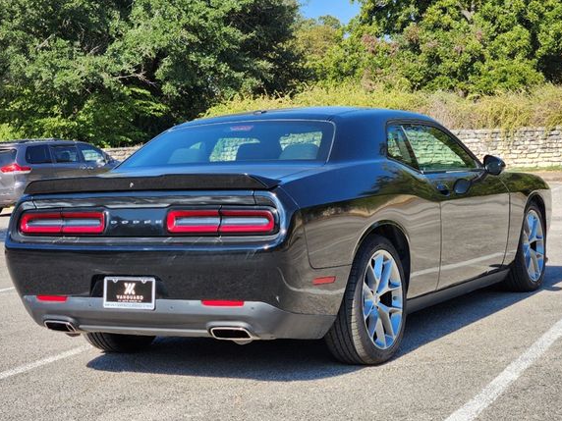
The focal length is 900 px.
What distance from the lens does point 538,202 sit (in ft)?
26.4

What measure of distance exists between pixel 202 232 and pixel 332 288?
779 millimetres

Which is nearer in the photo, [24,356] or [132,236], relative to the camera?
[132,236]

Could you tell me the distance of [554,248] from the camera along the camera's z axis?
10.9 m

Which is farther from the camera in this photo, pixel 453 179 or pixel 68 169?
pixel 68 169

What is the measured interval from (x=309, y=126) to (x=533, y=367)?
79.6 inches

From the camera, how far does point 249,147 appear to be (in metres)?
5.84

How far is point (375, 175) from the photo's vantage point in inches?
219

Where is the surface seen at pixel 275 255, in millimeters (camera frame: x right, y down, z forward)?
(-27, 229, 4588)

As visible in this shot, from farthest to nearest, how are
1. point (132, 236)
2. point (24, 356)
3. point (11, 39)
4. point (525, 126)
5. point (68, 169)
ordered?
point (11, 39)
point (525, 126)
point (68, 169)
point (24, 356)
point (132, 236)

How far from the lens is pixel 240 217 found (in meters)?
4.70

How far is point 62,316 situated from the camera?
16.7 feet

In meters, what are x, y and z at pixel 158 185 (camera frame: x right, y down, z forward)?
(-0.66, -0.13, 4.87)

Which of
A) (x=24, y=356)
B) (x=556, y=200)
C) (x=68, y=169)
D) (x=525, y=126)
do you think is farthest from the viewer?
(x=525, y=126)

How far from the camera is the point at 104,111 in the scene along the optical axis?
3638 cm

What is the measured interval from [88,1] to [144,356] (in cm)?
3331

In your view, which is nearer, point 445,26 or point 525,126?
point 525,126

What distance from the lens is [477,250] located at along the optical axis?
6684 mm

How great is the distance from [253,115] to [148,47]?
100ft

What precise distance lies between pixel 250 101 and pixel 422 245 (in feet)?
95.8

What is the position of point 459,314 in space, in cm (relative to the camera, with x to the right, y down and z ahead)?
(137, 80, 694)

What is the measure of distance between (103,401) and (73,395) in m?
0.24

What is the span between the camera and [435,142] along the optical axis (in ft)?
21.8
